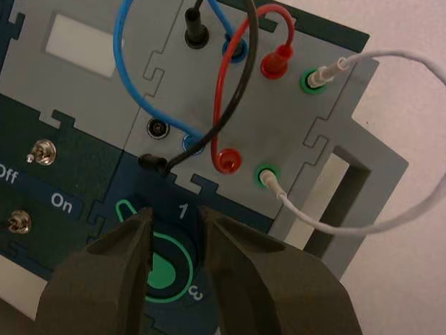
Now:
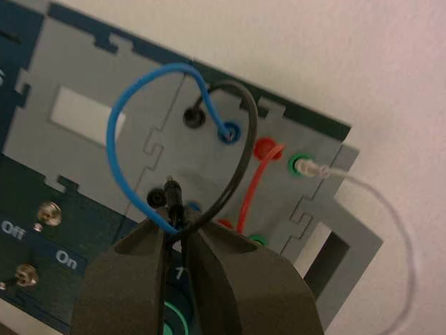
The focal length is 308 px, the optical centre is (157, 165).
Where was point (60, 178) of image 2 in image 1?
[55, 113]
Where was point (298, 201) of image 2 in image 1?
[312, 123]
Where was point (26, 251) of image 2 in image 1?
[19, 196]
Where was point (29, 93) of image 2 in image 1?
[23, 23]
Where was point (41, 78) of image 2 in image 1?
[36, 5]
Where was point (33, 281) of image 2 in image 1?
[26, 229]
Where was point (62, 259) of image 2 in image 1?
[57, 202]
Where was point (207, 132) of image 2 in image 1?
[211, 51]
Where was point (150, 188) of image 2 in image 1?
[151, 116]
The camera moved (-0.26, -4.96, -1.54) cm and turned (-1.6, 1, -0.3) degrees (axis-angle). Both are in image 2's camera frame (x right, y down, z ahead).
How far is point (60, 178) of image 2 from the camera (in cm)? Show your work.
In image 1: (55, 113)
Lens distortion: small
With the camera's turn undone = (55, 113) rotated by (1.6, -1, 0.3) degrees = (49, 103)
Shift in y = 103 - 178 = -75 px
Pixels from centre = 103 - 165 = -62 px
Depth = (focal length × move down - pixels from centre × move ahead) / shift = (308 × (-4.96) - (-62) × (-1.54)) / (-75) = (-1527.68 - 95.48) / (-75) = -1623.16 / (-75) = 21.6 cm
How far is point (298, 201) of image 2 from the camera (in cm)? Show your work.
In image 1: (312, 123)
Lens distortion: small
With the camera's turn undone = (312, 123) rotated by (1.6, -1, 0.3) degrees = (306, 115)
Shift in y = 115 - 201 = -86 px
Pixels from centre = 115 - 165 = -50 px
Depth = (focal length × move down - pixels from centre × move ahead) / shift = (308 × (-4.96) - (-50) × (-1.54)) / (-86) = (-1527.68 - 77) / (-86) = -1604.68 / (-86) = 18.7 cm
